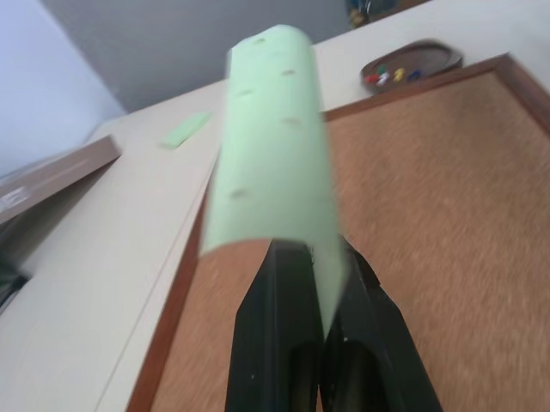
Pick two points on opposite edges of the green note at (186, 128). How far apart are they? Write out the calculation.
Physical span ~ 8.5 cm
Opposite edges: (165, 146), (207, 112)
Span in the image = sqrt((207 - 165)**2 + (146 - 112)**2) = 54 px
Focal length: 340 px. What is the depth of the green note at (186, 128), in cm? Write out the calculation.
Distance = focal length * physical span / span in the image = 340 * 8.5 / 54 = 53.5 cm
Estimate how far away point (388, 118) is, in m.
0.31
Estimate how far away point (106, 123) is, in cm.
76.0
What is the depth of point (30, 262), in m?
0.41
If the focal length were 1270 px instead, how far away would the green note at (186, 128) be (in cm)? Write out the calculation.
Distance = focal length * physical span / span in the image = 1270 * 8.5 / 54 = 199.9 cm
